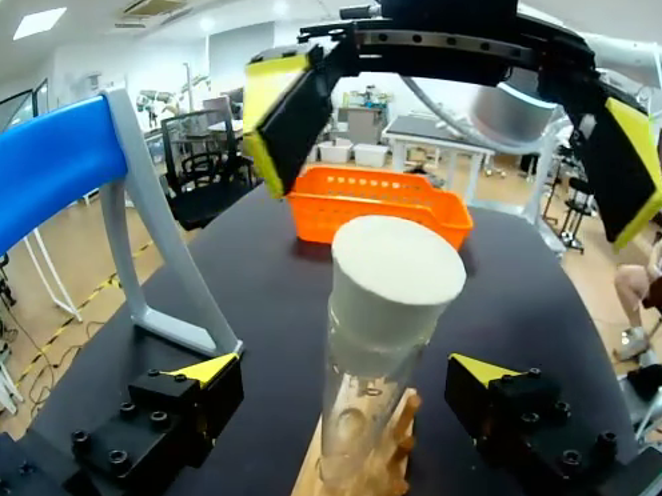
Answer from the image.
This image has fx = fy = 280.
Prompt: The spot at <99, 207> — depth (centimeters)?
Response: 271.6 cm.

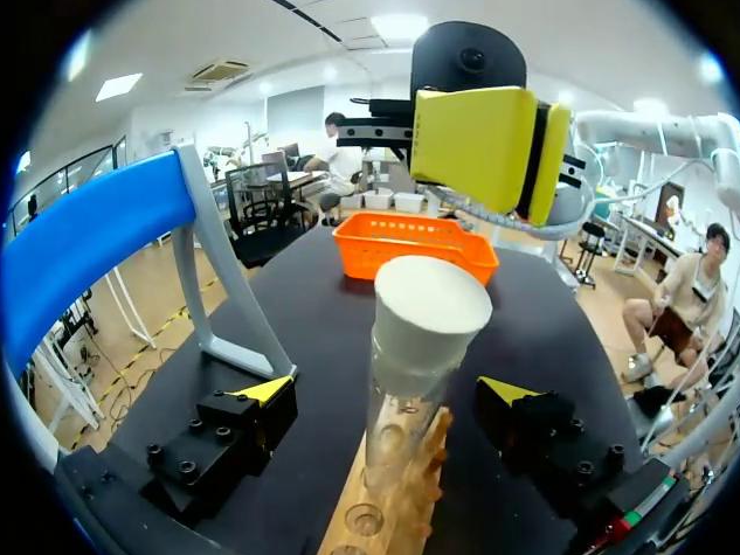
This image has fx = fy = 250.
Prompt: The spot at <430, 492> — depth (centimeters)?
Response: 14.5 cm.

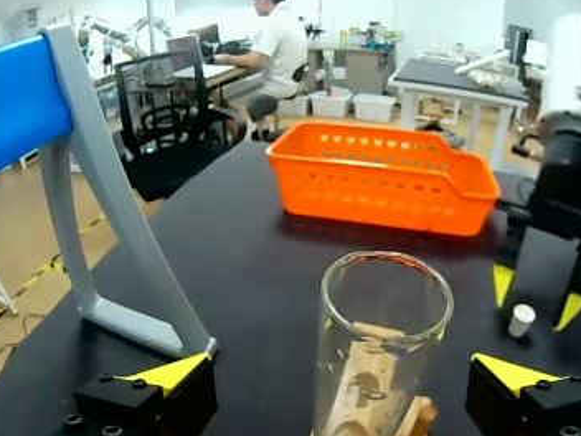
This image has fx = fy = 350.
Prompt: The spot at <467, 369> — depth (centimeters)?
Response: 24.7 cm.

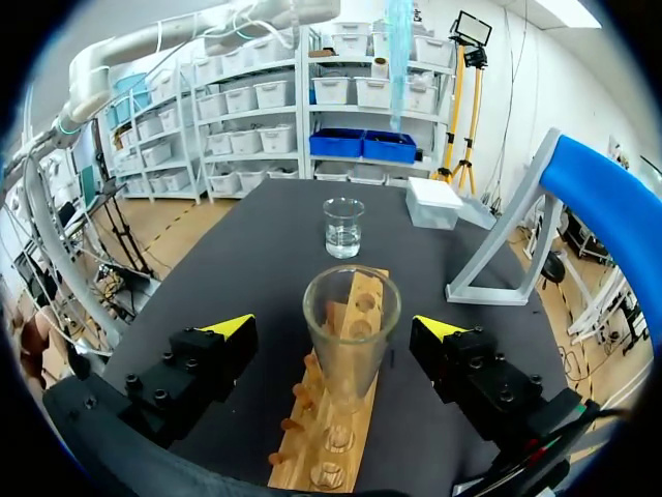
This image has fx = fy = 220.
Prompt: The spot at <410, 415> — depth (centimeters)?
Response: 16.3 cm.

